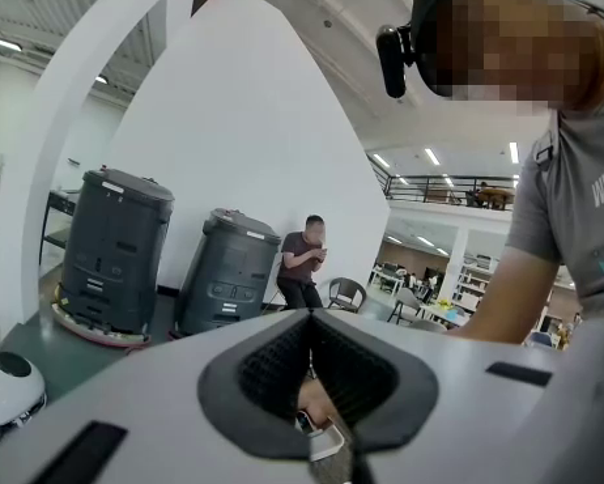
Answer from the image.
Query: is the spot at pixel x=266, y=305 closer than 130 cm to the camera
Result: no
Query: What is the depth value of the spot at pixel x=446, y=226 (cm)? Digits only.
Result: 442
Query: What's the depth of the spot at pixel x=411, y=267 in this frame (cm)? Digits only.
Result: 783
